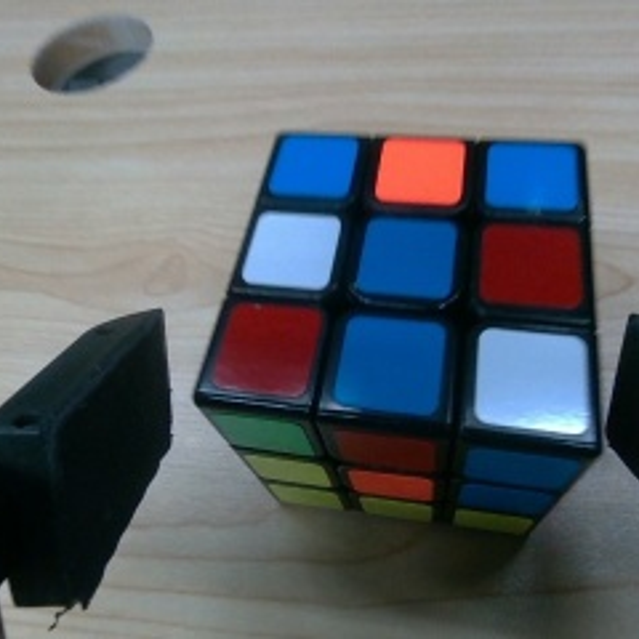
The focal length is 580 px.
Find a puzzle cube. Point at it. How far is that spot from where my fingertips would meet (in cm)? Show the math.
Where the fingertips would meet: pixel (377, 352), depth ≈ 11.2 cm
Puzzle cube: pixel (398, 390), depth ≈ 8.0 cm
Forward = object depth - fingertip depth = 8.0 - 11.2 = -3.2 cm
Right of the fingertips ≈ 0.0 cm
Down from the fingertips ≈ 0.3 cm
Distance = sqrt(forward^2 + right^2 + down^2) = sqrt((-3.2)^2 + 0.0^2 + 0.3^2) = 3.2 cm
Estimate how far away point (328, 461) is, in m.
0.096
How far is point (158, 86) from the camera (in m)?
0.213
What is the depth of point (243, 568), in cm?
12.3
